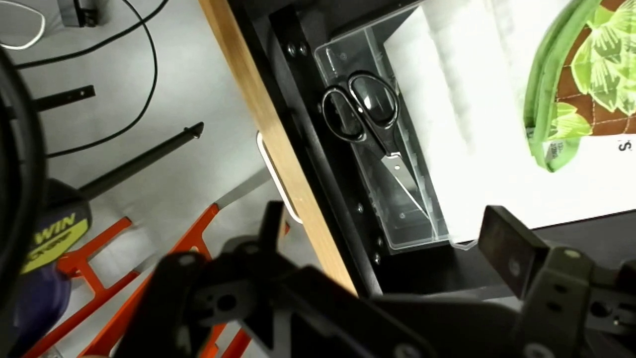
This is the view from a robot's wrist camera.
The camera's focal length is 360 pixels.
* **leaf-patterned oven mitt pixel:** [596, 74]
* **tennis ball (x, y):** No tennis ball visible
* **farther from camera (the spot at [444, 132] vs the spot at [184, 26]):** The spot at [184, 26]
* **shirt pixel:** Not in view
* **the spot at [74, 105] depth:** 131.7 centimeters
* **white sheet pixel:** [477, 198]
